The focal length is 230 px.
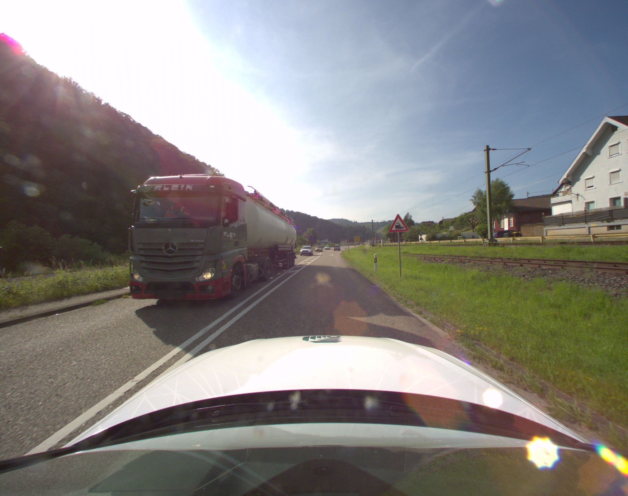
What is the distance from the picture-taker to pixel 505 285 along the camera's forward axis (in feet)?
22.0

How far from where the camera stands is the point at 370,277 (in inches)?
422

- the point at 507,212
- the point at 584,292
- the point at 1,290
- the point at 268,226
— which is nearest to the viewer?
the point at 584,292

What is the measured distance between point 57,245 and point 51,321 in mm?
39656

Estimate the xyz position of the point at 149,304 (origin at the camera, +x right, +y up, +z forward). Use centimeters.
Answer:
(-451, -153, 629)

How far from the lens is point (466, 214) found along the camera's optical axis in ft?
246

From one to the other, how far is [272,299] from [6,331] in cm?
502

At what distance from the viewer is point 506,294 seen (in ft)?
19.9

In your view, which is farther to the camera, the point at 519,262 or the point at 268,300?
the point at 519,262

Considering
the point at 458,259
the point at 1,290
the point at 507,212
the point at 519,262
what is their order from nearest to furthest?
the point at 1,290 < the point at 519,262 < the point at 458,259 < the point at 507,212

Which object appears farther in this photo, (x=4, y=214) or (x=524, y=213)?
(x=4, y=214)

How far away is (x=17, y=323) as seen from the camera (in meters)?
4.71

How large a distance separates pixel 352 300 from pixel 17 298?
28.8 feet

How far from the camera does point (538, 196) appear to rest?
47.0 metres

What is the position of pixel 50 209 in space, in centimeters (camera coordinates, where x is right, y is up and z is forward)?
(-8420, 1137, 7370)

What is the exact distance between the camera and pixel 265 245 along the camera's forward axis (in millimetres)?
12491

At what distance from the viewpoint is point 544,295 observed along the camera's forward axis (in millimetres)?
5314

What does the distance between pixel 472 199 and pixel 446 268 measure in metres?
45.1

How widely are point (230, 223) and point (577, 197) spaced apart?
1542 inches

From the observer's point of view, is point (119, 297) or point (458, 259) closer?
point (119, 297)

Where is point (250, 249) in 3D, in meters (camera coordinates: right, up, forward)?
(-2.44, -0.10, 8.44)

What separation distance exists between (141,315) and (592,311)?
29.1 ft

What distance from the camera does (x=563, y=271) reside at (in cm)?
632
